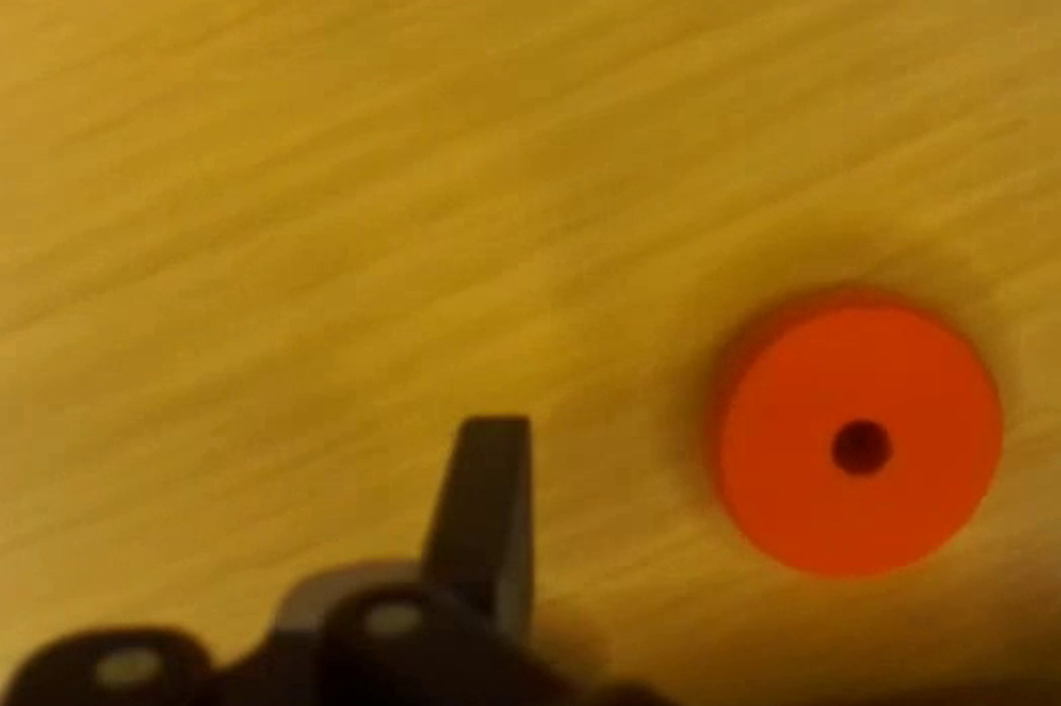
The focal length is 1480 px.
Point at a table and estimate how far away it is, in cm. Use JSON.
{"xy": [162, 140], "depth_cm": 17.3}
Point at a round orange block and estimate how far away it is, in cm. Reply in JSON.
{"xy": [817, 437], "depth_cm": 17.9}
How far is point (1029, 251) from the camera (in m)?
0.188
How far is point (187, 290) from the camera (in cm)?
17.7
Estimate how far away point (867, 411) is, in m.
0.179
